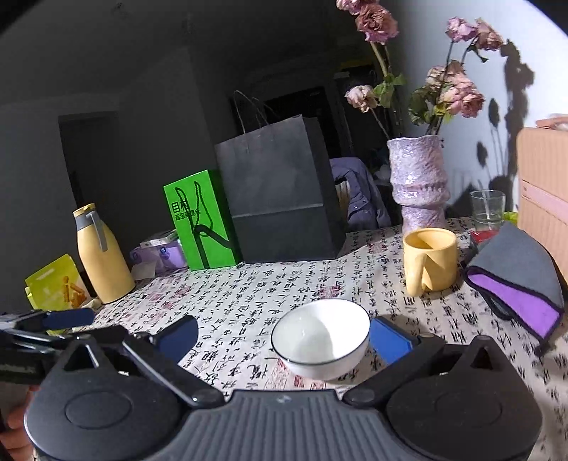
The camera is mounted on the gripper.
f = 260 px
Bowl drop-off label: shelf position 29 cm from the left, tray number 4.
The green box at (201, 220) and the white bowl at (321, 337): which one is nearer to the camera? Tell me briefly. Answer: The white bowl sits closer.
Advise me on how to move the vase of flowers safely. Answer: Grip the body of the vase firmly and keep it upright, taking care not to knock the tall stems.
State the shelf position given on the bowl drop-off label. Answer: The shelf position is 29 cm from the left.
Say the depth of the yellow mug at (430, 261). [centimetres] Tell me briefly. Answer: Close to 35.9 centimetres.
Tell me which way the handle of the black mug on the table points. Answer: There's no black mug in view; the mug on the table is yellow, and its handle points towards the camera.
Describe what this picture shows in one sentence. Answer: A gripper with dark, blue-tipped jaws reaches over a patterned tabletop holding a white bowl, a mug, a vase of flowers, a bag and various other items.
